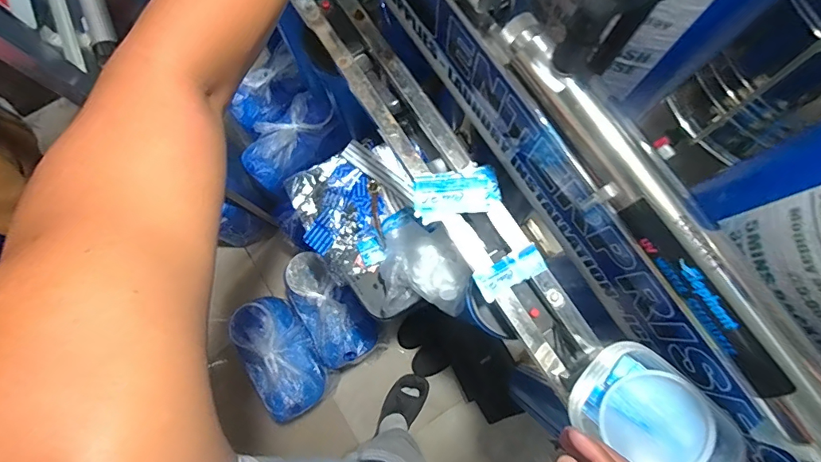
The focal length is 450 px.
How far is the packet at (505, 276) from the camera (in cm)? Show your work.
Endpoints: (479, 289), (541, 254)
Real size ≈ 9.6 cm
Size in pixels = sqrt((541 - 479)^2 + (289 - 254)^2) = 71 px
Depth = focal length * real size / size in pixels = 450 * 9.6 / 71 = 60.8 cm
